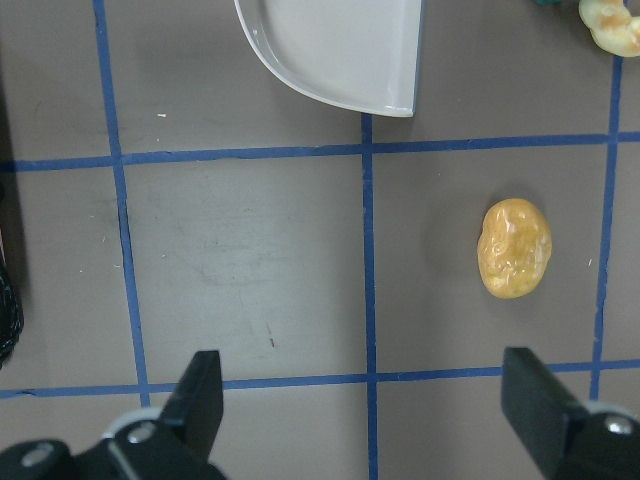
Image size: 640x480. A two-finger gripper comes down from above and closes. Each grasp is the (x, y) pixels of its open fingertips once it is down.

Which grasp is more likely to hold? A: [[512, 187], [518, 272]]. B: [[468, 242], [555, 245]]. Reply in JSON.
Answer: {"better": "B", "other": "finger_hits_object"}

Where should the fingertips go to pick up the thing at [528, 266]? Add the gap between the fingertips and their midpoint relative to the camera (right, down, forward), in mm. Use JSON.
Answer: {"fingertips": [[469, 247], [553, 246]], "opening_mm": 80, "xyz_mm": [174, 8, 443]}

